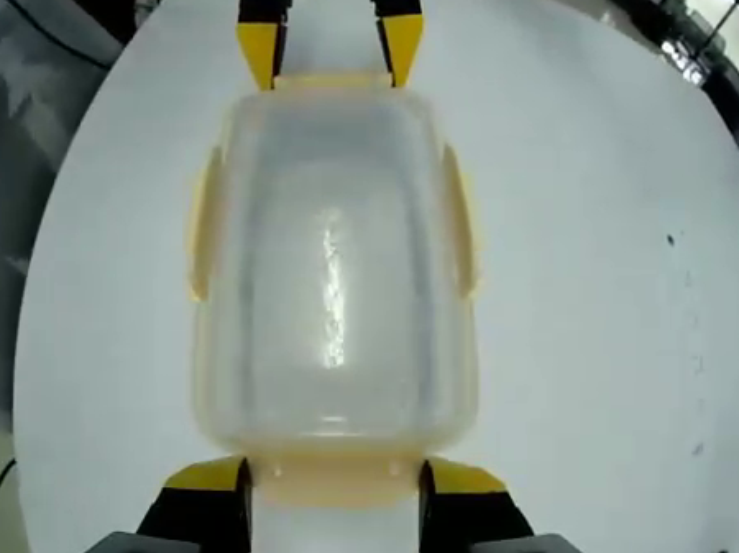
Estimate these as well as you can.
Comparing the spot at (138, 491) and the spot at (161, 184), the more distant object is the spot at (161, 184).
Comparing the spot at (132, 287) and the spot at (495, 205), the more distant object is the spot at (495, 205).
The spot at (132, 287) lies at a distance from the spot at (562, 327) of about 286 mm.
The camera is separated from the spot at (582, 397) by 194 mm.
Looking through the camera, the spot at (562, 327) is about 208 mm away.
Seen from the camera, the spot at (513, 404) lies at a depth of 189 mm.
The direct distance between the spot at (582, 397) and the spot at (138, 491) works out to 294 mm.
